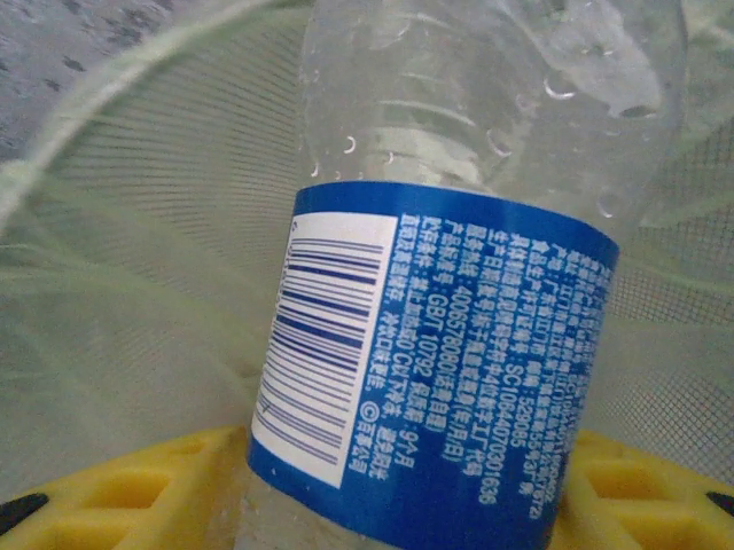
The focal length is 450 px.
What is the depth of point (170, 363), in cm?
17.3
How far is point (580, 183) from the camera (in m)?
0.07
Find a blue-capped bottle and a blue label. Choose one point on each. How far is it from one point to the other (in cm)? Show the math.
Blue-capped bottle: pixel (485, 142), depth ≈ 7.3 cm
Blue label: pixel (437, 323), depth ≈ 5.7 cm
Offset in the image plane ≈ 3.0 cm
Depth offset = 7.3 − 5.7 = 1.6 cm
Straight-line distance = √(offset in the image plane² + depth offset²) = √(3.0² + 1.6²) = 3.4 cm
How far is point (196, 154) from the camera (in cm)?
14.9
